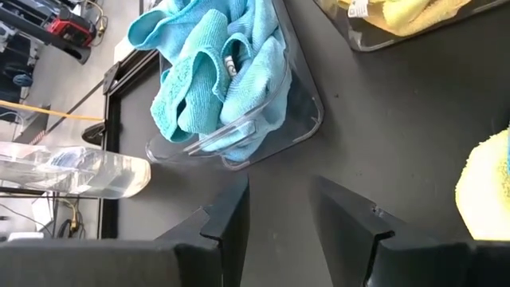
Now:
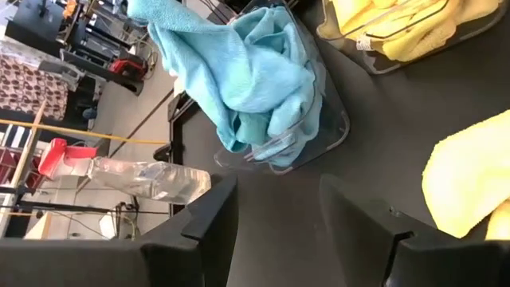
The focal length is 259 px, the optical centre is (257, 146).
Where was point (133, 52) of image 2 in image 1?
[77, 12]
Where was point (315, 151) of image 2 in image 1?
[278, 143]
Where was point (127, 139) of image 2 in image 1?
[68, 114]
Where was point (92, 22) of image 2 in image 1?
out of view
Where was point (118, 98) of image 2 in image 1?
[59, 65]
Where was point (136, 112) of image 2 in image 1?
[81, 83]
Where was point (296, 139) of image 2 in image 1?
[256, 128]
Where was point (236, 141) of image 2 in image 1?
[177, 128]
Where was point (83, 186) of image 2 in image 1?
hidden
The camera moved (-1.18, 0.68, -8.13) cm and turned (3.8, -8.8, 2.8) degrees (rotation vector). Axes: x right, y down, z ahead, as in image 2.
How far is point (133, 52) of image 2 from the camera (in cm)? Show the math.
Same point in image 1: (77, 12)
Lens distortion: small
With the camera's turn undone = (77, 12) rotated by (-3.8, 8.8, -2.8) degrees = (130, 50)
Parallax in x = 130 - 133 = -3 px, too small to triangulate
Depth ≈ 398.4 cm
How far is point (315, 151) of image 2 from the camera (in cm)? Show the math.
Same point in image 1: (278, 143)
Lens distortion: small
With the camera's turn undone = (278, 143) rotated by (-3.8, 8.8, -2.8) degrees = (319, 158)
Parallax in y = 158 - 151 = 7 px, too small to triangulate
Depth ≈ 37.2 cm
